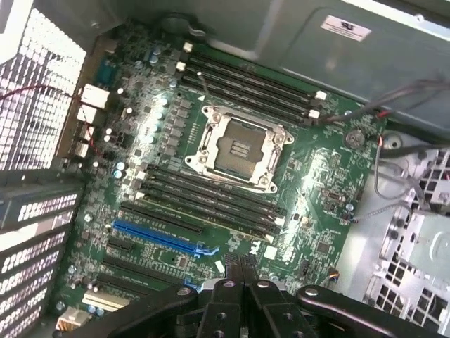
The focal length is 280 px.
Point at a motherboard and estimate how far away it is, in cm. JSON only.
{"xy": [211, 162], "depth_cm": 29.1}
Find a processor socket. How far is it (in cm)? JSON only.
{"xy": [238, 154], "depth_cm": 29.5}
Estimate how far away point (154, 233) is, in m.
0.30
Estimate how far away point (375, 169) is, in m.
0.29
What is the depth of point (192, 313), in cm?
9.1
